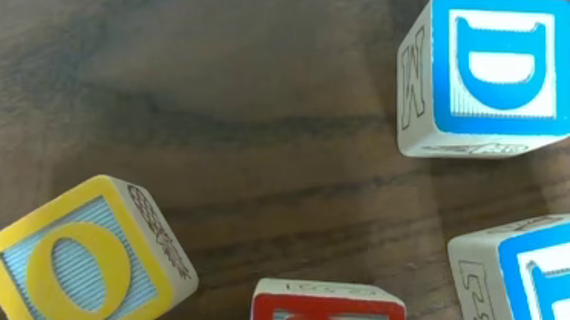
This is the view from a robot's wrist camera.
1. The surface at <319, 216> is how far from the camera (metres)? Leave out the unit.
0.126
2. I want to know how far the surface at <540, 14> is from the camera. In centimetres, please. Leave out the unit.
10.1
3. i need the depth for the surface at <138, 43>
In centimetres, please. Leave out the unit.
13.2
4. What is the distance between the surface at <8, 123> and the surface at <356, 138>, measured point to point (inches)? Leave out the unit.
3.5
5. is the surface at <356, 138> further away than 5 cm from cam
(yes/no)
yes
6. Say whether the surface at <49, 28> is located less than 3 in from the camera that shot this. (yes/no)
no
